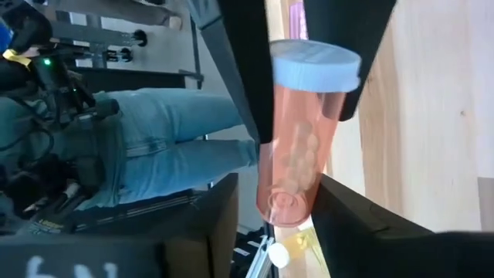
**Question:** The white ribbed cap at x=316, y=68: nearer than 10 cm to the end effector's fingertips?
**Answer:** yes

